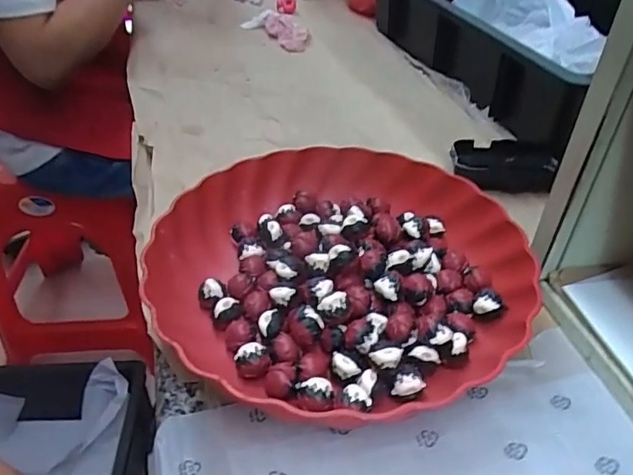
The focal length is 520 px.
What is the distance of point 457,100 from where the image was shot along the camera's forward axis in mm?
582

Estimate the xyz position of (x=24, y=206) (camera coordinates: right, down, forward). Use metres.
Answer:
(-0.513, -0.055, 0.911)

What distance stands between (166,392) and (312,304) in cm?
10.3

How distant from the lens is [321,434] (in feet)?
0.940

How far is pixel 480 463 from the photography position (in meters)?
0.273

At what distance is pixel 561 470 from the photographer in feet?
0.892

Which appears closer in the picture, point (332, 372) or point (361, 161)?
point (332, 372)

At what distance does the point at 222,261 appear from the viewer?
39.3 cm

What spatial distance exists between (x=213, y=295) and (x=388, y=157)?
18.0 cm

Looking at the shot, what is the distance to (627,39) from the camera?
255 millimetres

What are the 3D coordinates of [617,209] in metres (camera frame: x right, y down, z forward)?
(0.189, -0.018, 0.326)

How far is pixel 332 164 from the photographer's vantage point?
42.8cm

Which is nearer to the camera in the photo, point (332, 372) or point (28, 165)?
point (332, 372)

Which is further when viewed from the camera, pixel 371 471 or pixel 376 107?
pixel 376 107

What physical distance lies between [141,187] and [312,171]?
150mm

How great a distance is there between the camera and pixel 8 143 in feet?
2.577

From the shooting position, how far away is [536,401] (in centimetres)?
30.3

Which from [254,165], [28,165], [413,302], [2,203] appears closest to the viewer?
[413,302]

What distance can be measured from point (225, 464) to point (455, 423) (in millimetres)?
128

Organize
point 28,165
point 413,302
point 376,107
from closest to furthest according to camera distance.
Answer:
point 413,302
point 376,107
point 28,165

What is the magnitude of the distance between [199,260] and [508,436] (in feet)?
0.755

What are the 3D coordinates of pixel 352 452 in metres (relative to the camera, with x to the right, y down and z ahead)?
(0.019, 0.114, 0.276)

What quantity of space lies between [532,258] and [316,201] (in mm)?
170
